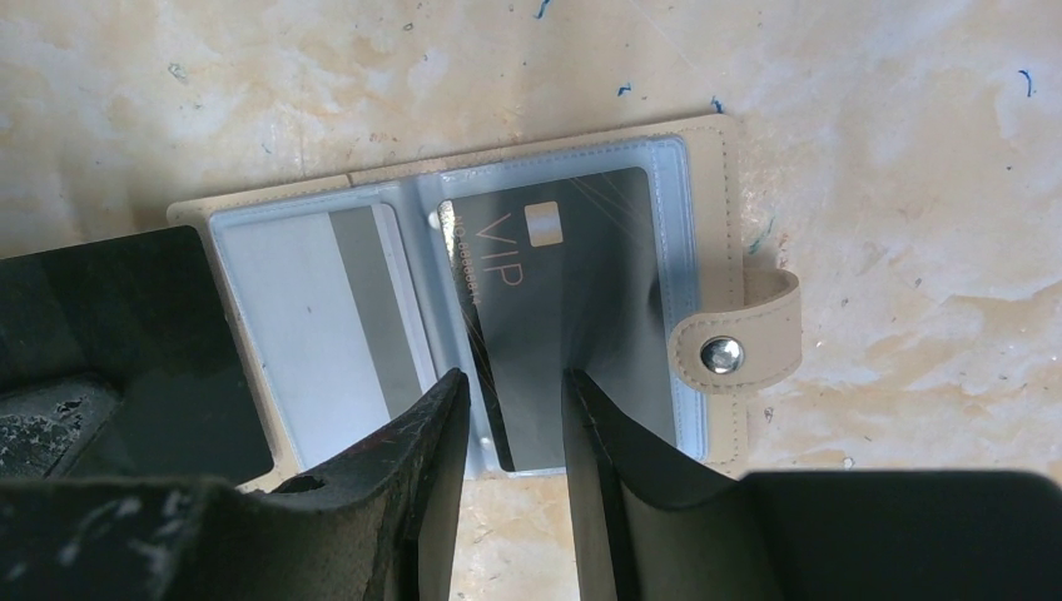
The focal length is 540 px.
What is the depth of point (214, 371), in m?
0.165
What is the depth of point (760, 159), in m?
0.136
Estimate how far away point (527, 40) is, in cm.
13.4
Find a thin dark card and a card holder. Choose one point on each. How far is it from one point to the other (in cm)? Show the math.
Thin dark card: at (551, 243), depth ≈ 15.1 cm
Card holder: at (502, 263), depth ≈ 15.5 cm
Offset across the image ≈ 1.5 cm
Depth offset = 15.5 − 15.1 = 0.4 cm
Distance = √(offset across the image² + depth offset²) = √(1.5² + 0.4²) = 1.6 cm
